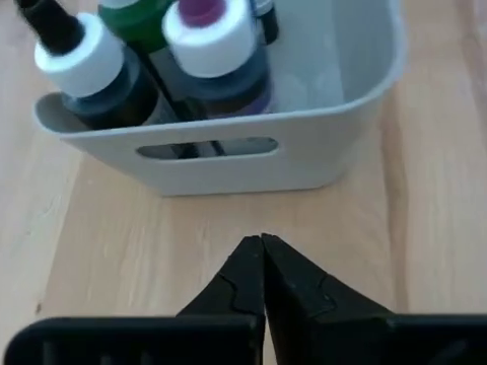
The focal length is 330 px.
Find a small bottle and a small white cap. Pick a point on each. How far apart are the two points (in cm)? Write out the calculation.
Small bottle: pixel (113, 96), depth ≈ 13.6 cm
Small white cap: pixel (83, 71), depth ≈ 12.4 cm
Difference across the image ≈ 1.0 cm
Depth difference = 13.6 - 12.4 = 1.2 cm
Distance = √(difference across the image² + depth difference²) = √(1.0² + 1.2²) = 1.6 cm
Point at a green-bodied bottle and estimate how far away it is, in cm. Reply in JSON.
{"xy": [133, 16], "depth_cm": 15.0}
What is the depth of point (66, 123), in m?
0.147
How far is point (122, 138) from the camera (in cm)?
13.2
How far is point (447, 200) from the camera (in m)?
0.163
